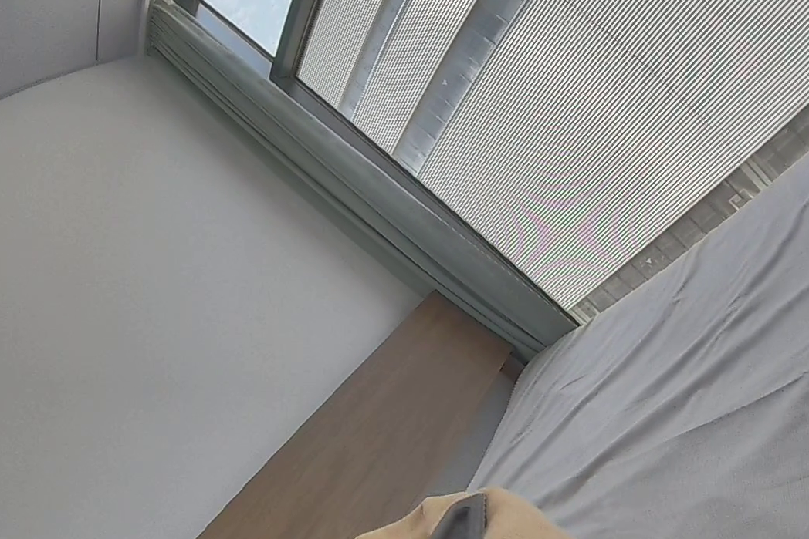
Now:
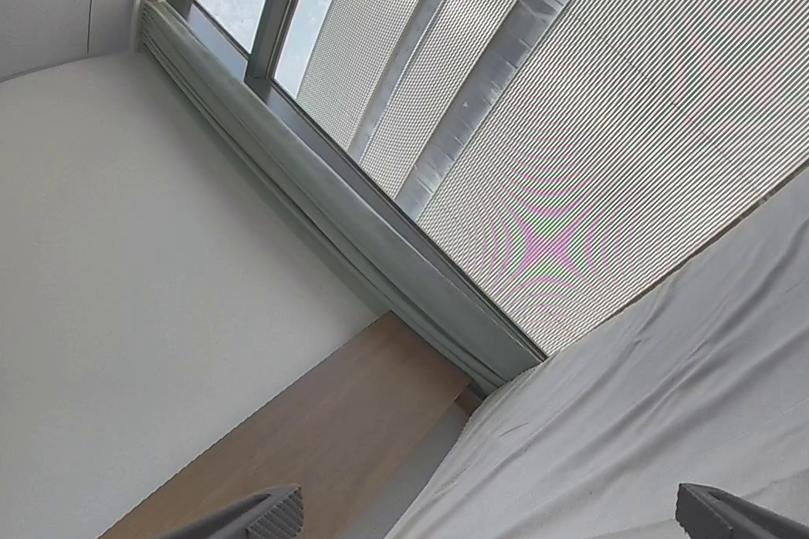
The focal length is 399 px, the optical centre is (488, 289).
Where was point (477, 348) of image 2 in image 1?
[519, 318]
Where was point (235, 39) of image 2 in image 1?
[250, 37]
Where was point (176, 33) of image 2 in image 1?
[192, 35]
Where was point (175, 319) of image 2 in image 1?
[240, 314]
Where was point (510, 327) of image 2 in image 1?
[544, 295]
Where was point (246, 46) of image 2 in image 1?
[265, 44]
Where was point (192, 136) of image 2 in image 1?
[219, 136]
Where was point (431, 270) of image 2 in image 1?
[475, 251]
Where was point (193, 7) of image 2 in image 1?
[201, 7]
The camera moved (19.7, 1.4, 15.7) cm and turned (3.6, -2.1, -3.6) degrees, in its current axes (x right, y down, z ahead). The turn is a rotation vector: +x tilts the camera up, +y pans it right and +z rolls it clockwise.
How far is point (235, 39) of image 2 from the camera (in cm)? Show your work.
Same point in image 1: (250, 37)
Lens distortion: too large to triangulate
Depth: about 150.3 cm
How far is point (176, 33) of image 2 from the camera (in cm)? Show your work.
Same point in image 1: (192, 35)
Lens distortion: too large to triangulate
Depth: about 132.8 cm
